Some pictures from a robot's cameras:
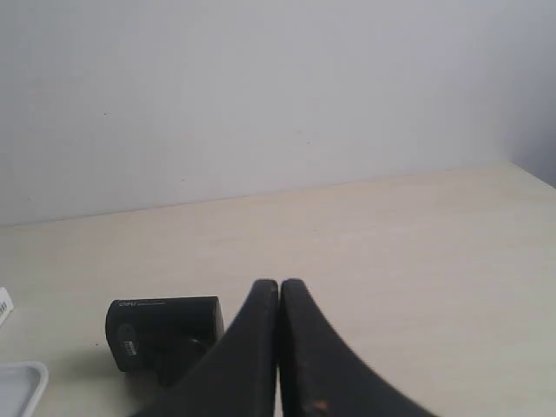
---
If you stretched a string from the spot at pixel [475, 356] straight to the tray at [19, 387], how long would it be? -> Around 39.6 centimetres.
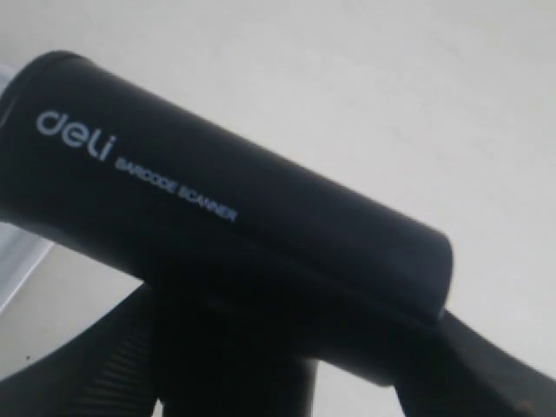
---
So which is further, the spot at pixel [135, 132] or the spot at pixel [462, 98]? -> The spot at pixel [462, 98].
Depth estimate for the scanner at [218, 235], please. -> Around 7.9 centimetres.
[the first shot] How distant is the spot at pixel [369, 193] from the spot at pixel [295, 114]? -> Around 16.4 centimetres.
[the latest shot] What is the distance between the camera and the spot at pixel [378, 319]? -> Around 8.3 centimetres.
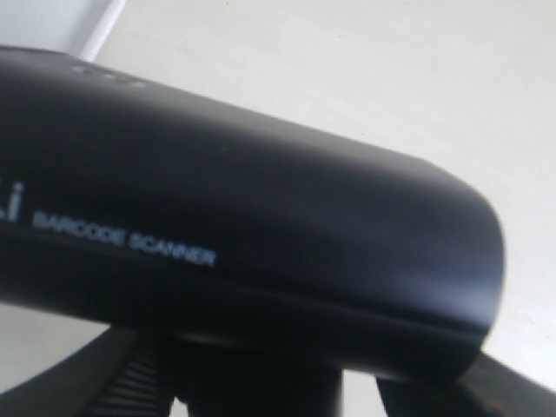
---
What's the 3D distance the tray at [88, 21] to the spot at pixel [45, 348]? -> Around 17.2 centimetres.
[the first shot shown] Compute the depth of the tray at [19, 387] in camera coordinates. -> Around 38.0 centimetres.
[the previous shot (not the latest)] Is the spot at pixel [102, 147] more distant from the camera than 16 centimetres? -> No.
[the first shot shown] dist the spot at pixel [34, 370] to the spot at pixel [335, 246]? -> Around 33.9 centimetres.
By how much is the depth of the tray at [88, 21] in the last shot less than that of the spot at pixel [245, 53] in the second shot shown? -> 5.6 centimetres.
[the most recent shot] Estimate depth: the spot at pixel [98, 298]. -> Around 6.2 centimetres.
